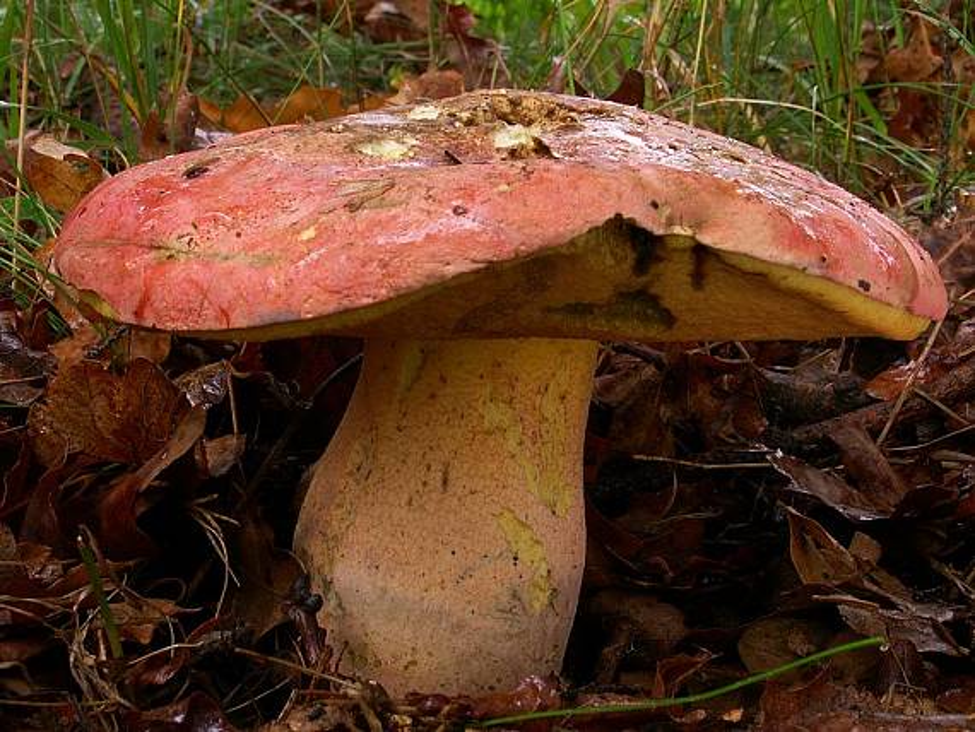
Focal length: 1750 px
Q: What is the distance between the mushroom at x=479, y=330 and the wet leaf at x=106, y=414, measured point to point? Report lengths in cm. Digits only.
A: 8.6
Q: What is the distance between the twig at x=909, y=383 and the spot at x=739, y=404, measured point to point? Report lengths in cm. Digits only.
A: 3.8
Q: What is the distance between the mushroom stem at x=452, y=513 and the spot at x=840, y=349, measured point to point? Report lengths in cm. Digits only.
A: 14.5
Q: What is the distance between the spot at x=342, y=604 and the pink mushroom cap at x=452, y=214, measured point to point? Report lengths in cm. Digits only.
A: 9.0
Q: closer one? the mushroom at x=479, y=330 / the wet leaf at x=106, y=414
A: mushroom
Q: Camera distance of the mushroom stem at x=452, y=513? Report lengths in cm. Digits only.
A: 30.0
